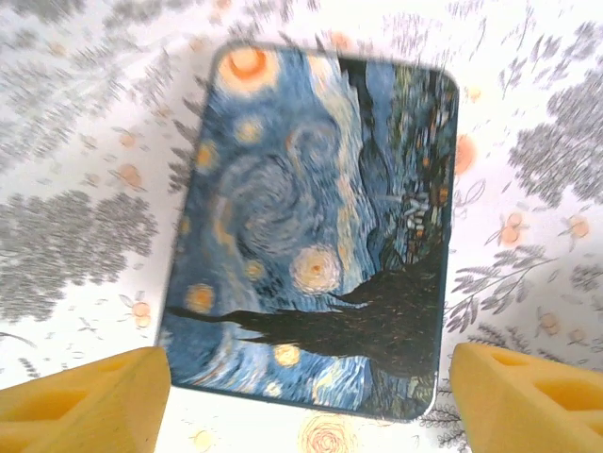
Question: Can you tell if the point at (507, 235) is closer to the camera than the point at (416, 276)? Return a boolean.
Answer: false

Question: Determine the distance from the point at (443, 192) to the point at (534, 64). Roughly is fine. Say it as you would aloud.
Answer: eighteen centimetres

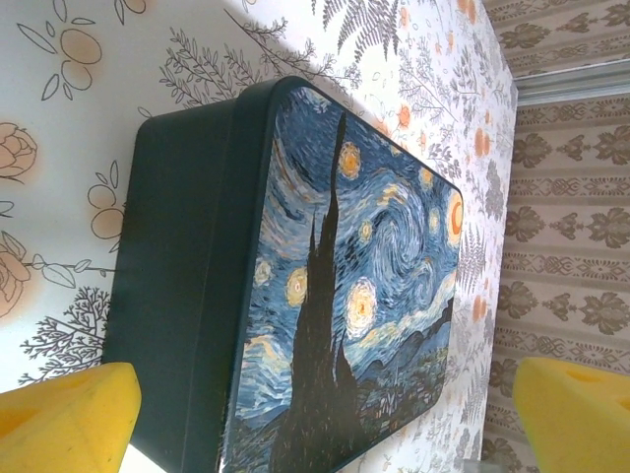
Question: Can you tell if the point at (98, 367) is closer to the camera than the point at (283, 53)? Return a boolean.
Answer: true

Question: Determine the distance from the point at (283, 53) to the point at (576, 37). Roughly is fine. Say it as you would aloud.
Answer: sixty-one centimetres

